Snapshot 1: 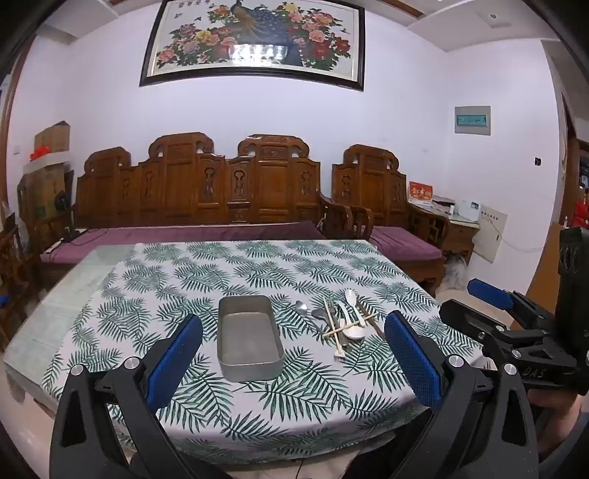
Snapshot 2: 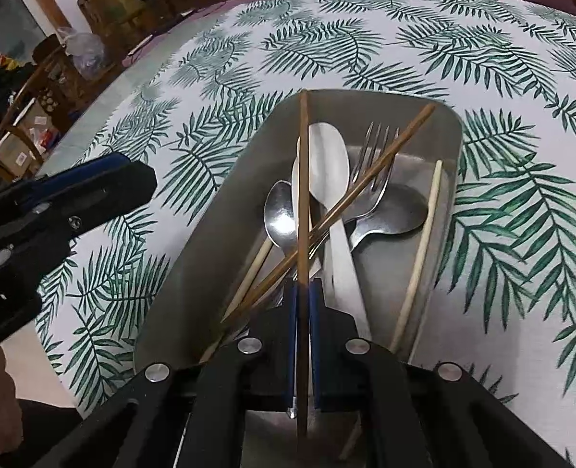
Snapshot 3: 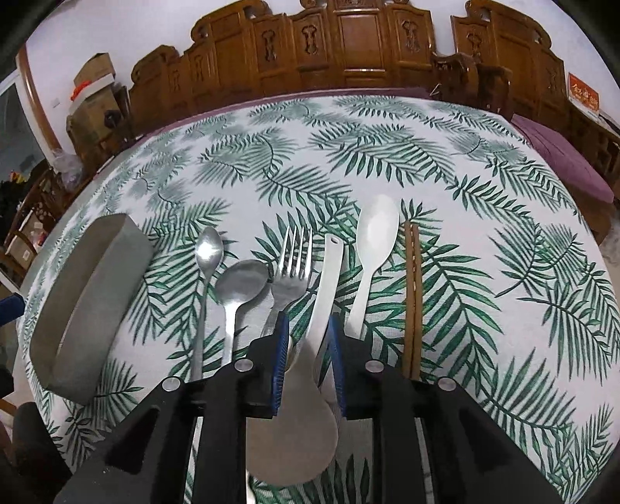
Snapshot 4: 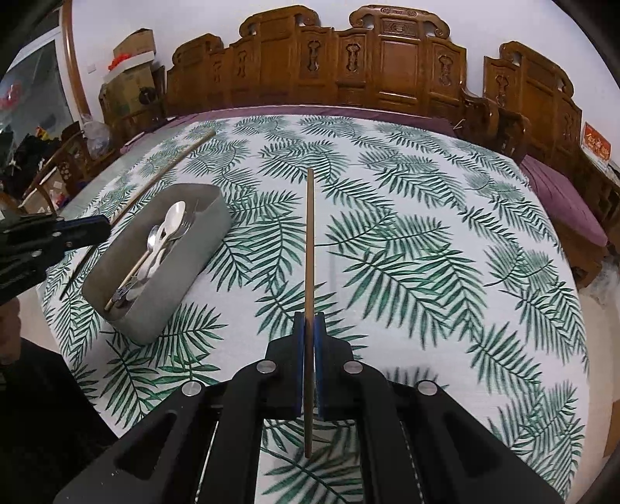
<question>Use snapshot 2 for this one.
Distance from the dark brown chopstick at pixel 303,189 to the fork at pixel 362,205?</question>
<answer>0.04 metres</answer>
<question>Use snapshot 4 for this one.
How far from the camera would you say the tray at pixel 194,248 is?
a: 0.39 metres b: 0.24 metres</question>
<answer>b</answer>
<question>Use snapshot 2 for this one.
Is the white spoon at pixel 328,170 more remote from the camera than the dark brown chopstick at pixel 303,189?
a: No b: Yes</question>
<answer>b</answer>
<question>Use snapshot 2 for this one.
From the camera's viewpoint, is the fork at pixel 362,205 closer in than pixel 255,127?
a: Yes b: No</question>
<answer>a</answer>
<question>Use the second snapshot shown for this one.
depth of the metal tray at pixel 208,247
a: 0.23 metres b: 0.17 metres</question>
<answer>b</answer>
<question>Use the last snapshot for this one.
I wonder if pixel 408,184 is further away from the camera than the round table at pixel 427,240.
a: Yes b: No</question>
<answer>a</answer>
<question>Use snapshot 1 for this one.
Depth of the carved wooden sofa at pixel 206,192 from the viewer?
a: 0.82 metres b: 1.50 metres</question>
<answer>b</answer>
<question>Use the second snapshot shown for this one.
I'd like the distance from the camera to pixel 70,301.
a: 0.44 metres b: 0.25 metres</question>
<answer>b</answer>
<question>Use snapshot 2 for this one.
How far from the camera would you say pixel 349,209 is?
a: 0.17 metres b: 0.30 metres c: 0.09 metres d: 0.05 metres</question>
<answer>a</answer>
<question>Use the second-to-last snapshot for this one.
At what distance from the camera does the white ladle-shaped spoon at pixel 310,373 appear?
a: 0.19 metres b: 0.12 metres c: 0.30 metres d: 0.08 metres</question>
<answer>b</answer>
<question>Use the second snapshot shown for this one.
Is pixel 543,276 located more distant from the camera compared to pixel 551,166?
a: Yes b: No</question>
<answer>b</answer>
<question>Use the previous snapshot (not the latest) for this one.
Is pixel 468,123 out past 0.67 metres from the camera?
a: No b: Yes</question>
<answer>a</answer>
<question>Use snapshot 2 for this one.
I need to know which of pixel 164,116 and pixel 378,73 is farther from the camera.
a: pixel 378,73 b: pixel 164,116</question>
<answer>b</answer>
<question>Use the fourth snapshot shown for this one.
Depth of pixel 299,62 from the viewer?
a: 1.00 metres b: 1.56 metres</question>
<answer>a</answer>
